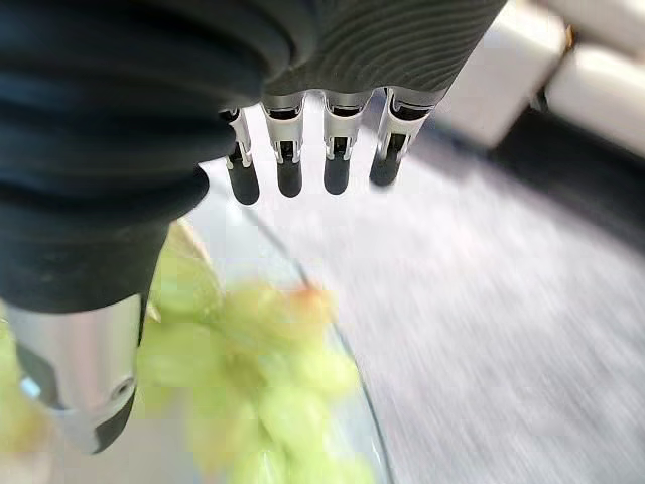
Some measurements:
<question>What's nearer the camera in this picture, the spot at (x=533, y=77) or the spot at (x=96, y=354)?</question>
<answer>the spot at (x=96, y=354)</answer>
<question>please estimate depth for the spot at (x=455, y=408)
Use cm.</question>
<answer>about 55.9 cm</answer>
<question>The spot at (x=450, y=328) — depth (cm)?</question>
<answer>about 64.9 cm</answer>
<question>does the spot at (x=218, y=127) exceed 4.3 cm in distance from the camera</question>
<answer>yes</answer>
